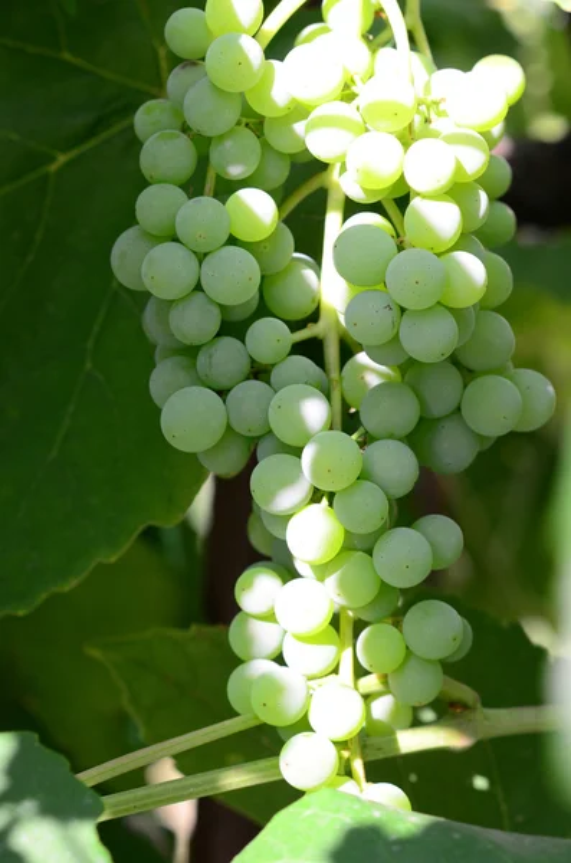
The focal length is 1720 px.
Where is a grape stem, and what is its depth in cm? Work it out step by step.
Position in the image: (376, 748)
Edges: (104, 804), (561, 714)
Apparent span = sqrt((561 - 104)**2 + (804 - 714)**2) = 466 px
Actual span ~ 9.3 cm
Distance = focal length * actual span / apparent span = 1720 * 9.3 / 466 = 34.3 cm
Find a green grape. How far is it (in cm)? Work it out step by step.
Position in the image: (445, 443)
Edges: (412, 437), (478, 450)
Apparent span = sqrt((478 - 412)**2 + (450 - 437)**2) = 67 px
Actual span ~ 1.4 cm
Distance = focal length * actual span / apparent span = 1720 * 1.4 / 67 = 35.9 cm
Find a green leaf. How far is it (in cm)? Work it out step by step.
Position in the image: (192, 704)
Edges: (135, 637), (279, 807)
Apparent span = sqrt((279 - 135)**2 + (807 - 637)**2) = 223 px
Actual span ~ 5.8 cm
Distance = focal length * actual span / apparent span = 1720 * 5.8 / 223 = 44.7 cm
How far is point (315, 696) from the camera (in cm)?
33.1
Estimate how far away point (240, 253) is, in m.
0.339
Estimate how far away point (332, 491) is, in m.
0.330
